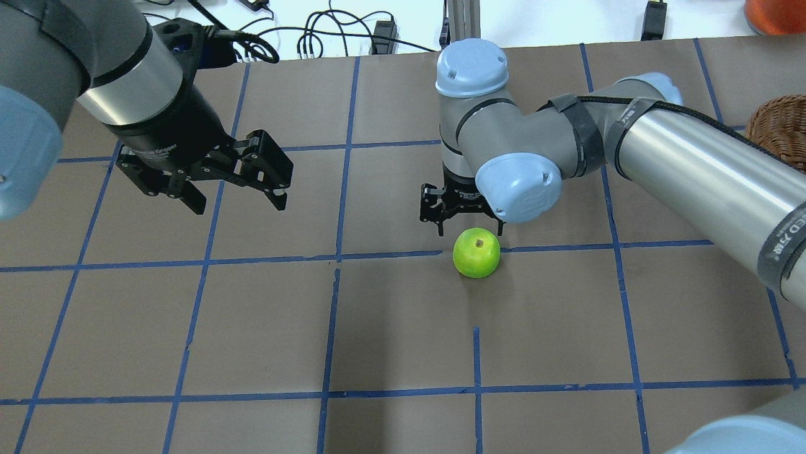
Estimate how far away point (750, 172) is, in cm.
36.5
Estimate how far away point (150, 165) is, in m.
0.488
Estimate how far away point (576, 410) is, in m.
0.767
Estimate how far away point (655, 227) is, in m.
0.886
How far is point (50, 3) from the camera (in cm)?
27.5
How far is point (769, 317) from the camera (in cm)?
80.2
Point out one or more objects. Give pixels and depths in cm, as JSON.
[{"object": "black power strip", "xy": [383, 28], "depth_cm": 121.3}]
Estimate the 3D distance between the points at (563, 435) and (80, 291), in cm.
87.1
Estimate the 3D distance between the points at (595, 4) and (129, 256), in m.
1.155
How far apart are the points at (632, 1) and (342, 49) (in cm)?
70.9
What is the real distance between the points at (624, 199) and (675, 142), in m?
0.499
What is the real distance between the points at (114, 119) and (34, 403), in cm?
70.0
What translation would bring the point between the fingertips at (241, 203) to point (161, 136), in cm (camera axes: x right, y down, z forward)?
0.5, -3.6, -15.3
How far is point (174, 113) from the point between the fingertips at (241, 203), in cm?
16.2
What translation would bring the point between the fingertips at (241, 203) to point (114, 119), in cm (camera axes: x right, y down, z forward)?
-1.8, -4.4, -17.4
